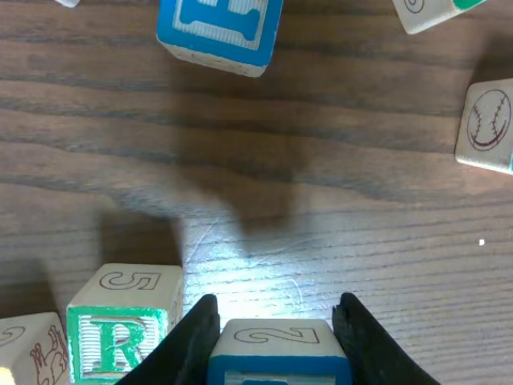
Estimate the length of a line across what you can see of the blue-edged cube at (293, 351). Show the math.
True size ~ 2.8 cm
Edge pixels: (213, 351), (342, 351)
Size in the image = 342 - 213 = 129 px
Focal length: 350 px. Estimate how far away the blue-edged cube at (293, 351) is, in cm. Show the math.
Depth = focal length * true size / size in the image = 350 * 2.8 / 129 = 7.6 cm
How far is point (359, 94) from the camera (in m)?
0.127
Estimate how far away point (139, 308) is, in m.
0.106
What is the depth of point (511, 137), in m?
0.107
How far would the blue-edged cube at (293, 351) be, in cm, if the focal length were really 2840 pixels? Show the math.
Depth = focal length * true size / size in the image = 2840 * 2.8 / 129 = 61.6 cm
